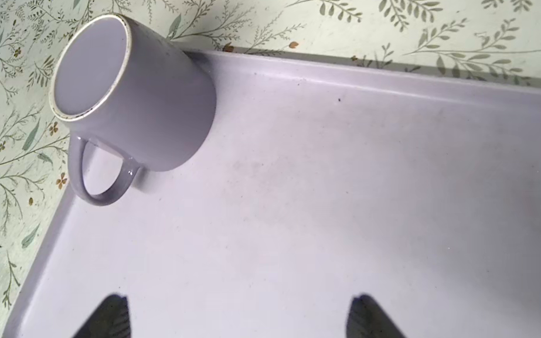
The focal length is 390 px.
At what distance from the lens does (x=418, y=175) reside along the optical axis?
0.22m

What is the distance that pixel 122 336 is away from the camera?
9.4 cm

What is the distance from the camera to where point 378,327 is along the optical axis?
0.288 ft

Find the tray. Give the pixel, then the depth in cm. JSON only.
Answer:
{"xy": [487, 235], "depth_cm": 20.2}

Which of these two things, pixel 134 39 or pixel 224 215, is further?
pixel 224 215

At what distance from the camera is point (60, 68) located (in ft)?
0.83

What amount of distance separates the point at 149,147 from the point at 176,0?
0.540ft

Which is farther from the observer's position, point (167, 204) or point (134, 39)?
point (167, 204)

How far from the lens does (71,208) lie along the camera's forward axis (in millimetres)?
337

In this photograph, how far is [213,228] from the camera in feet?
0.89

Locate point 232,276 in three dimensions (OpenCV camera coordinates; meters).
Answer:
(-0.025, 0.059, 0.256)

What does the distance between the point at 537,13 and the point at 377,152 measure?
0.361 feet

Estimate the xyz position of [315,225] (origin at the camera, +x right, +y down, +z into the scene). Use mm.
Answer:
(24, 28, 240)

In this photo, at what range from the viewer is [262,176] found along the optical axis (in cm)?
26.3

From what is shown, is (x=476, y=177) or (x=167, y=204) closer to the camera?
(x=476, y=177)

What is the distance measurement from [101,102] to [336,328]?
0.17m

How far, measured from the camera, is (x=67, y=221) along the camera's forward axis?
1.104 ft

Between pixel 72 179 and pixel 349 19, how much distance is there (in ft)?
0.70
